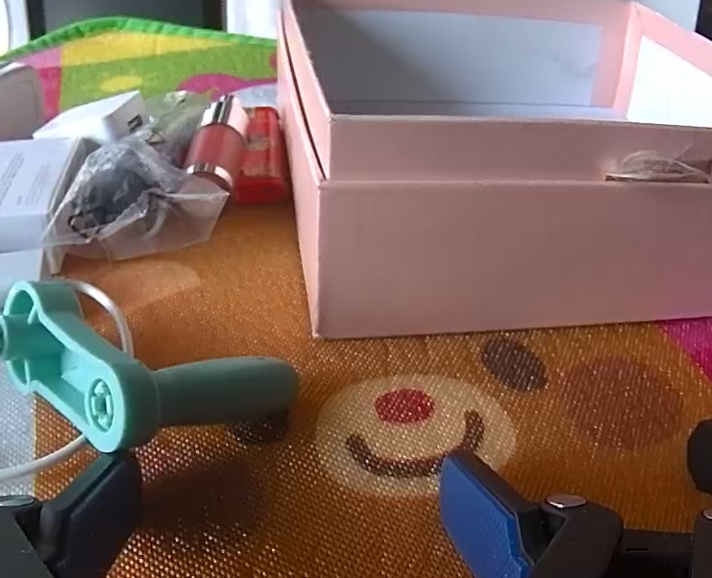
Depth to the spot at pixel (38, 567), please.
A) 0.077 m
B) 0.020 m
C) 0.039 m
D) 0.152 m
A)
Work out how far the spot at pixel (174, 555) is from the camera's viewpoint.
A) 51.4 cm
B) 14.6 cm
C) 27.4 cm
B)
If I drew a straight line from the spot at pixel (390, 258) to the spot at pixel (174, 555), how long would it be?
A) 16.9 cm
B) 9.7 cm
B)
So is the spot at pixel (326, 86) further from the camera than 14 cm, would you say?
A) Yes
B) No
A)
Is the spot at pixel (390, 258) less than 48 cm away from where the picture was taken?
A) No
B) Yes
B)
